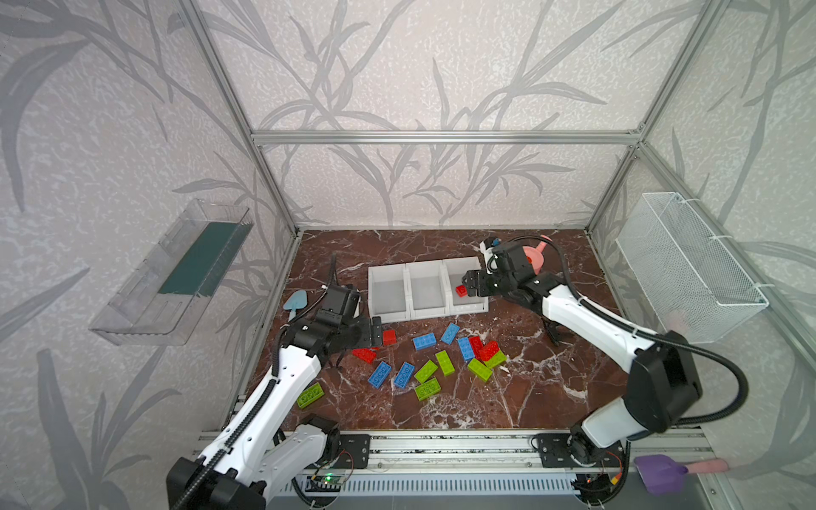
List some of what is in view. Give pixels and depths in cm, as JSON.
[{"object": "purple toy shovel pink handle", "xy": [660, 474], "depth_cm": 71.5}]
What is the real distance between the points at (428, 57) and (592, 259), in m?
0.864
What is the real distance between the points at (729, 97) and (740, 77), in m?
0.041
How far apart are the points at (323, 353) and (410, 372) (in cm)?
38.7
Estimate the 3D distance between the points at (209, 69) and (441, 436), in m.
1.098
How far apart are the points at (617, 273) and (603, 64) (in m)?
0.678
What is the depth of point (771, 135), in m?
0.627
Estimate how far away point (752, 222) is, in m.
0.664
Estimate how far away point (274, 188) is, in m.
1.088
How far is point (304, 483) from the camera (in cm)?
71.4
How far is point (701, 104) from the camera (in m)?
0.780
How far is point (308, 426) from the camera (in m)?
0.647
